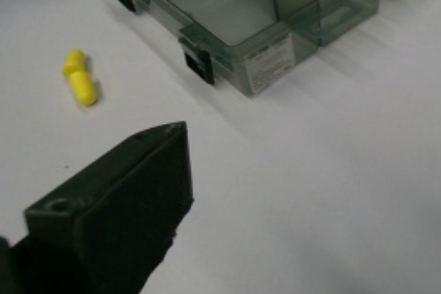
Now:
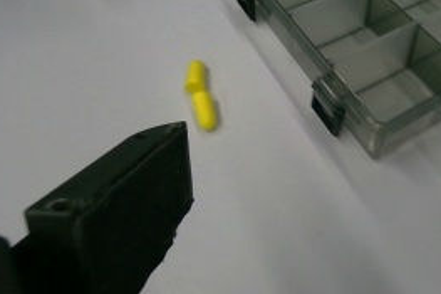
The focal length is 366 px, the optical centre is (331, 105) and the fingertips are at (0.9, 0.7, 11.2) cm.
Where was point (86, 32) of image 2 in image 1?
out of view
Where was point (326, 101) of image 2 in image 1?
[191, 50]
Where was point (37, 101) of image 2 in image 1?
out of view
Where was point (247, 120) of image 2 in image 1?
[128, 91]
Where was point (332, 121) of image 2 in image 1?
[202, 68]
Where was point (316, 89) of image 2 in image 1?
[183, 44]
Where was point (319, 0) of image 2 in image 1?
out of view
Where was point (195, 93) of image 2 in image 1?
[72, 73]
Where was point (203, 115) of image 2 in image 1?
[81, 91]
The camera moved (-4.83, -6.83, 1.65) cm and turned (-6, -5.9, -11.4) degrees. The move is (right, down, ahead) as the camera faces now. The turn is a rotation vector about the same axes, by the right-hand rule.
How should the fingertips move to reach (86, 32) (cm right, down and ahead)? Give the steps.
Same point in image 1: out of view, so can't triangulate
Depth by eye ≈ 27.5 cm
Right of the camera ≈ -18.6 cm
Down from the camera ≈ -5.5 cm
From the fingertips = (right, down, depth) − fingertips = (-18.6, -5.5, 27.5) − (0.9, 0.7, 11.2) = (-19.5, -6.2, 16.3) cm
If I closed now, would that point be between the fingertips? no
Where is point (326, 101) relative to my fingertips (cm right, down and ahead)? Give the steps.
Same point in image 1: (191, 50)
Lens distortion: small
With the camera's turn undone = (191, 50) rotated by (6, 5.9, 11.4) degrees = (247, -10)
Shift in y = -10 − 101 = -111 px
Pixels from centre = -10 − 105 = -115 px
Depth = (focal length × move down − pixels from centre × move ahead) / shift = (366 × (-6.83) − (-115) × 1.65) / (-111) = (-2499.78 − (-189.75)) / (-111) = -2310.03 / (-111) = 20.8 cm
Right of the camera = (x − centre x) × depth / focal length = (326 − 331) × 20.8 / 366 = -0.3 cm
Down from the camera = (y − centre y) × depth / focal length = (101 − 105) × 20.8 / 366 = -0.2 cm
From the fingertips = (right, down, depth) − fingertips = (-0.3, -0.2, 20.8) − (0.9, 0.7, 11.2) = (-1.2, -0.9, 9.6) cm
If I closed now, would that point be between the fingertips? no
